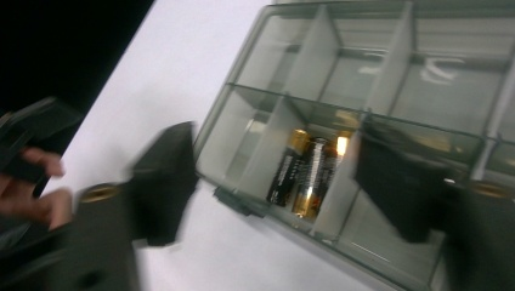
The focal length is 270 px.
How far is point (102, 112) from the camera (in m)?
0.360
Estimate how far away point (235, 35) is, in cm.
26.3
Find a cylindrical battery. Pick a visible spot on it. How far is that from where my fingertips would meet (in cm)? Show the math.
Where the fingertips would meet: pixel (277, 160), depth ≈ 11.2 cm
Cylindrical battery: pixel (277, 197), depth ≈ 16.5 cm
Forward = object depth − fingertip depth = 16.5 − 11.2 = 5.3 cm
Right of the fingertips ≈ 0.4 cm
Down from the fingertips ≈ 2.6 cm
Total distance = √(forward² + right² + down²) = √(5.3² + 0.4² + 2.6²) = 5.9 cm
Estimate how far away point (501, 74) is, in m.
0.136
